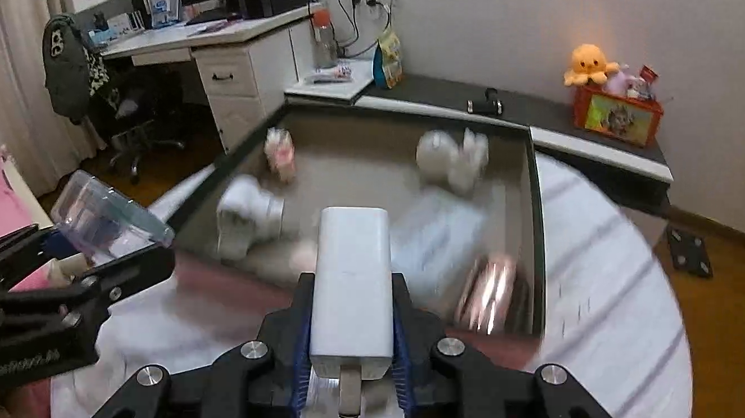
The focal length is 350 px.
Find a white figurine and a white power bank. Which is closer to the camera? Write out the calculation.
White figurine: at (451, 159), depth ≈ 31.8 cm
White power bank: at (352, 290), depth ≈ 9.2 cm
Comparison: 9.2 < 31.8
Closer to the camera: white power bank
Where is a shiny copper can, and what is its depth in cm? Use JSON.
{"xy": [490, 290], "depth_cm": 19.4}
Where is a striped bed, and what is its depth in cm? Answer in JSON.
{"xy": [608, 262], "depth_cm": 23.5}
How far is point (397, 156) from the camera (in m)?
0.377
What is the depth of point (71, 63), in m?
1.201
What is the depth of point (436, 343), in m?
0.078
